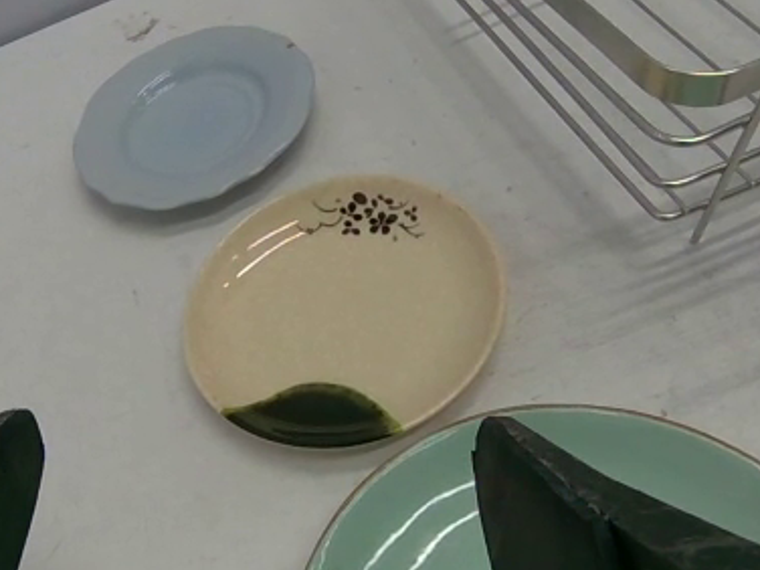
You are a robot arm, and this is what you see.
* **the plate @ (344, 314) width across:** 15.0 cm
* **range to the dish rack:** 42.0 cm
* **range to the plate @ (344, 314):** 37.7 cm
